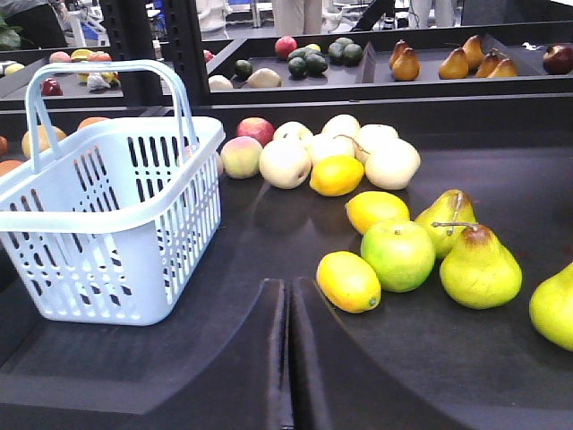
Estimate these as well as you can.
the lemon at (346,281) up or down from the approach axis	down
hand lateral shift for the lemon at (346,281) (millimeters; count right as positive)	67
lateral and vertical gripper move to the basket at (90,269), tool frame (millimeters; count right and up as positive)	(-186, -148)
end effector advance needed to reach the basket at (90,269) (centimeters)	28.4
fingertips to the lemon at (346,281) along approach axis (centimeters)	29.3
